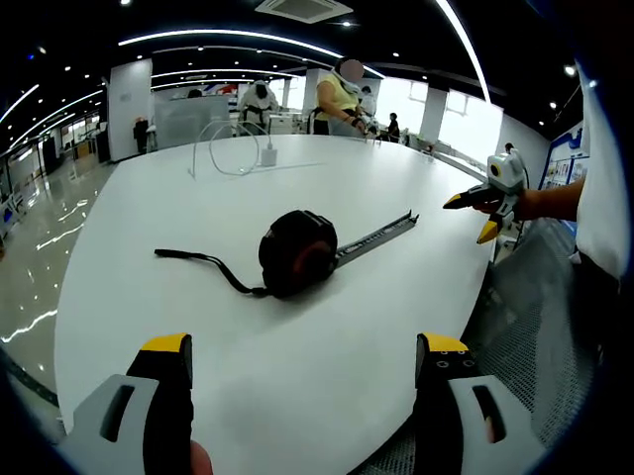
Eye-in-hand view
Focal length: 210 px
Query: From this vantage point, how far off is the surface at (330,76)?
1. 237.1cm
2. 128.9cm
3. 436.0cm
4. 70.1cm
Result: 2
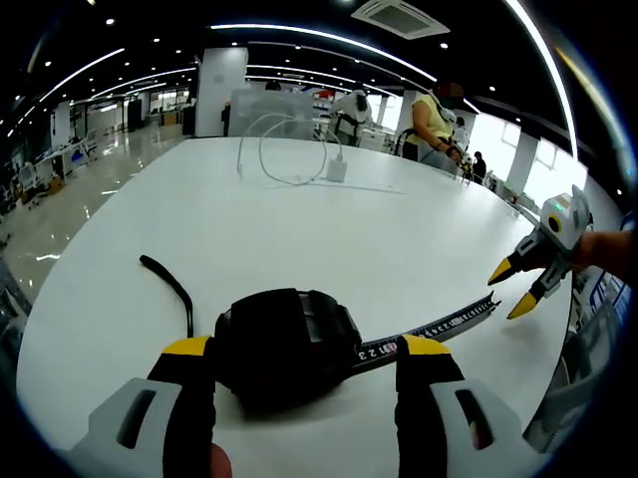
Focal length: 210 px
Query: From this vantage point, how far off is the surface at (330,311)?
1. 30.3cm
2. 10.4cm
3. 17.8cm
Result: 2
